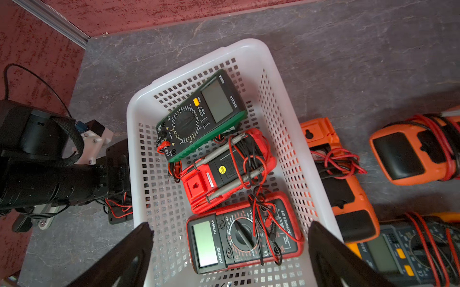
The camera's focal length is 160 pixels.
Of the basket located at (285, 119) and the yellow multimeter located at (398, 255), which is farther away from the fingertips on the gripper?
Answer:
yellow multimeter
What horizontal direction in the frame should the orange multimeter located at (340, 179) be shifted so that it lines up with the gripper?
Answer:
left
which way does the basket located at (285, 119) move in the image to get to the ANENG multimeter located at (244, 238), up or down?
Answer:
down
